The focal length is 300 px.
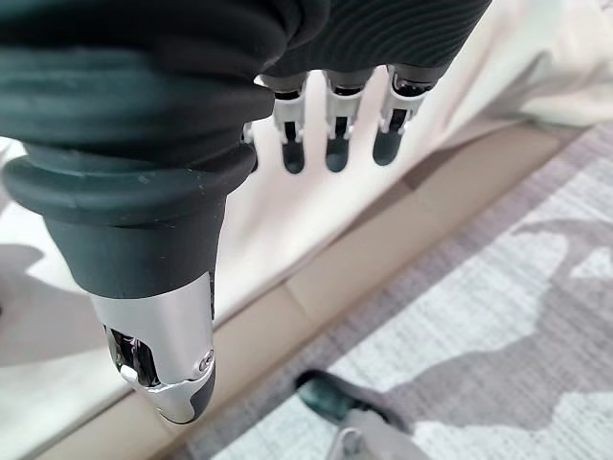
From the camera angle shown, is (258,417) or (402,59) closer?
(402,59)

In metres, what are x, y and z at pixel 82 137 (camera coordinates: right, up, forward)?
(-0.030, 0.015, 0.043)

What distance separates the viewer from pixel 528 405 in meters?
0.49

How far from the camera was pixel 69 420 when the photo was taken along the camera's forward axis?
334 millimetres

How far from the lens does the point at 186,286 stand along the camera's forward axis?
2.55 inches

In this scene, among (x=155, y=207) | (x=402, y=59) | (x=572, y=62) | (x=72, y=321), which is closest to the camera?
(x=155, y=207)

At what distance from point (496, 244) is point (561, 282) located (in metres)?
0.12

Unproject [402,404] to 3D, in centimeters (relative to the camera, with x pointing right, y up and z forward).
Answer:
(18.5, -27.4, 52.0)

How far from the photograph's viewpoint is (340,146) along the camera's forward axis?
160 mm

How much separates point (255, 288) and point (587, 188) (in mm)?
730

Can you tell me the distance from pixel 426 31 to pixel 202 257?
0.283 ft

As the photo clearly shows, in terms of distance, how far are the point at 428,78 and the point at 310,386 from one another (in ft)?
1.73

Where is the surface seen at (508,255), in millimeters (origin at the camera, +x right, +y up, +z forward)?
(422, -22, 604)

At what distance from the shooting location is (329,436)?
513mm

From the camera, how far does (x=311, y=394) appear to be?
0.53 meters

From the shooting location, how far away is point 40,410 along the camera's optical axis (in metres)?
0.31

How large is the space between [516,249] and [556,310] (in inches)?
5.00

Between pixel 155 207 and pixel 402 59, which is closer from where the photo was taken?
pixel 155 207

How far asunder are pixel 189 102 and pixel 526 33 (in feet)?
1.47

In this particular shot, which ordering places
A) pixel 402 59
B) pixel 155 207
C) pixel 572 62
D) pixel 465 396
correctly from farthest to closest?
pixel 465 396
pixel 572 62
pixel 402 59
pixel 155 207

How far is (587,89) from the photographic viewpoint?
0.42m

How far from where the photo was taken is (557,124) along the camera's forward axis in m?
0.44
